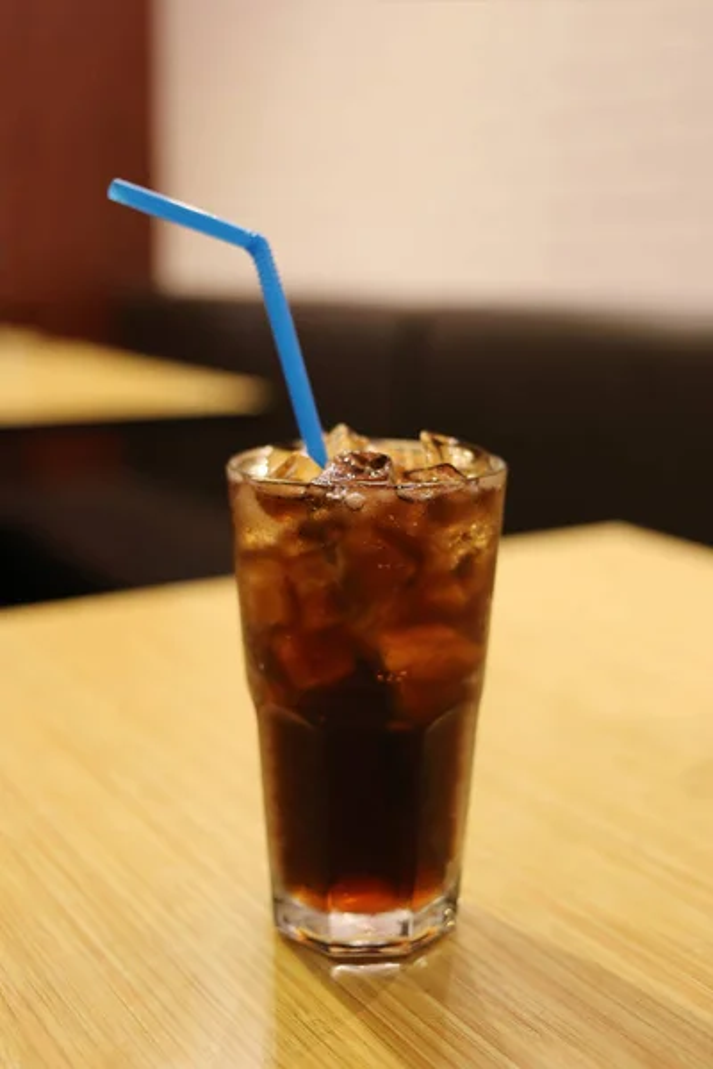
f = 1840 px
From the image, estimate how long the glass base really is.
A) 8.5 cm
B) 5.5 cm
B) 5.5 cm
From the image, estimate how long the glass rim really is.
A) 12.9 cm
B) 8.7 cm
B) 8.7 cm
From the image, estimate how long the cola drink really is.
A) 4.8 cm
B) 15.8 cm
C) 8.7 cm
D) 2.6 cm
B) 15.8 cm
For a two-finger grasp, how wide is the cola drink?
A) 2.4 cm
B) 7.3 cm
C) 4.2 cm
B) 7.3 cm
